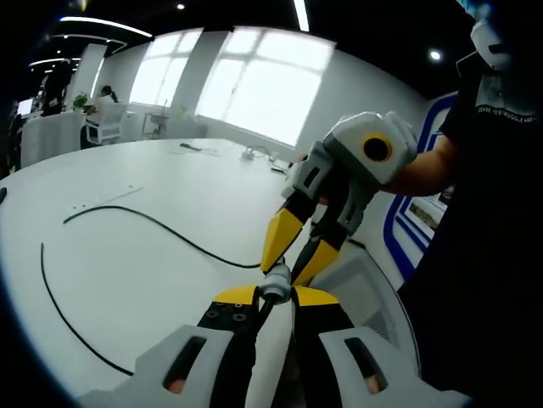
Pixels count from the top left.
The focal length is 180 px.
**the camera and the point at (277, 138) less than 1.7 metres apart?
(A) No
(B) Yes**
(A) No

**the camera and the point at (411, 239) less than 2.2 metres apart?
(A) No
(B) Yes**
(B) Yes

**the camera and the gland located at (273, 283) less than 0.09 metres apart?
(A) No
(B) Yes**
(A) No

